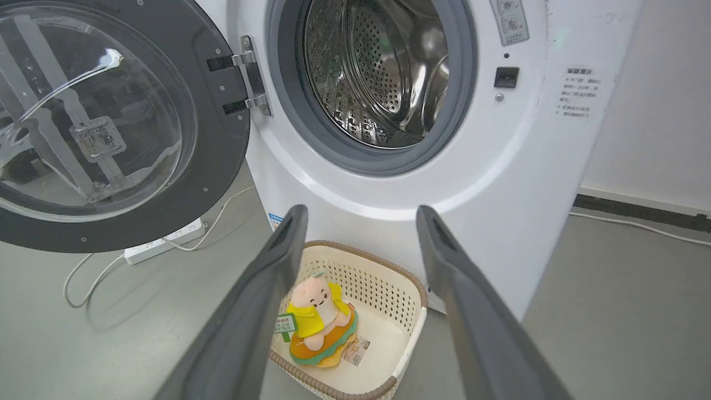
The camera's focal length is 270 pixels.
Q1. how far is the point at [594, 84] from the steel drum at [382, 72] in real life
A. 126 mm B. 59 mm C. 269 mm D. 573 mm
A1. D

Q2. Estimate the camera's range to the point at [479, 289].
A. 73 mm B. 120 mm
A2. A

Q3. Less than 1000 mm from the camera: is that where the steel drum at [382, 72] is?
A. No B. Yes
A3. B

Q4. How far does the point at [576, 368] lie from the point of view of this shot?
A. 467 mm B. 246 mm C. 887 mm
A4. A

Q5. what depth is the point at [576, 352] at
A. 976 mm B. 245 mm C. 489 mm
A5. C

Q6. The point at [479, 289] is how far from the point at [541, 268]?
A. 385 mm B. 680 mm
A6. A

